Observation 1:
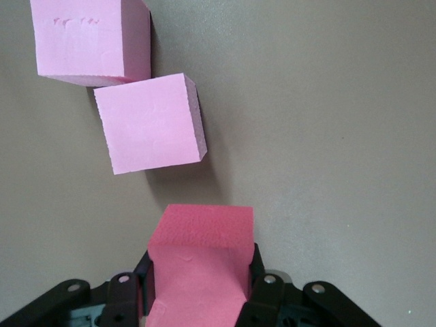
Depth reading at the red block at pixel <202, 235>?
14.3 centimeters

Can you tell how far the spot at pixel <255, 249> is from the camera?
15.0 centimeters

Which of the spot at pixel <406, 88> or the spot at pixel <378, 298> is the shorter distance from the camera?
the spot at pixel <406, 88>

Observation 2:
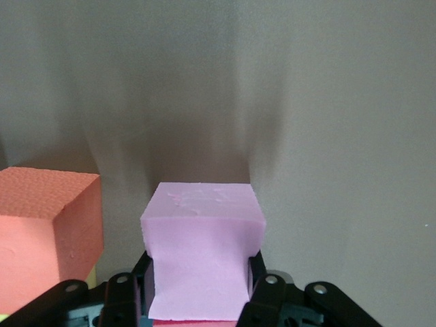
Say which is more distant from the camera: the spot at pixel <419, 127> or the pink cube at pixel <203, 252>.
the spot at pixel <419, 127>

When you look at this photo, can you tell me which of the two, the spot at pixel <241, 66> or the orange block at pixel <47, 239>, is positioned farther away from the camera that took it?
the spot at pixel <241, 66>

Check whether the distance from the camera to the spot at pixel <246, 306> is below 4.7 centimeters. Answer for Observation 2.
nope

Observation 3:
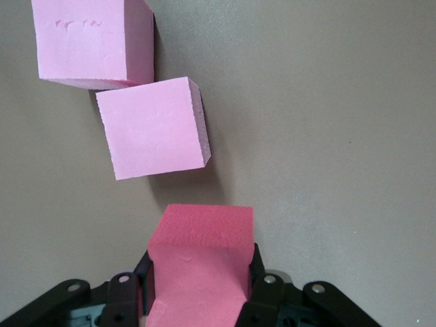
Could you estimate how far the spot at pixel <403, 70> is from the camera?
21.5 centimeters

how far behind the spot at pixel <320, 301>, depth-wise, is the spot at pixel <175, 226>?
5.1 centimeters

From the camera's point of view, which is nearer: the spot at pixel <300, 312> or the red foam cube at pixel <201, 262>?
the spot at pixel <300, 312>

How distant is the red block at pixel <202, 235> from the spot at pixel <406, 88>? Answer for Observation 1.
21.3 centimeters

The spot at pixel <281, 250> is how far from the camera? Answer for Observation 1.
25.4 centimeters

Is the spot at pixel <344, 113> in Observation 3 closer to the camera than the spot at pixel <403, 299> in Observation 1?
yep

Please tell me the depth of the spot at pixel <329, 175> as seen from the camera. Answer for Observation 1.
23.9 centimeters

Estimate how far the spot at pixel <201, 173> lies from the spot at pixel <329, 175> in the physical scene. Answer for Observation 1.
11.7 centimeters

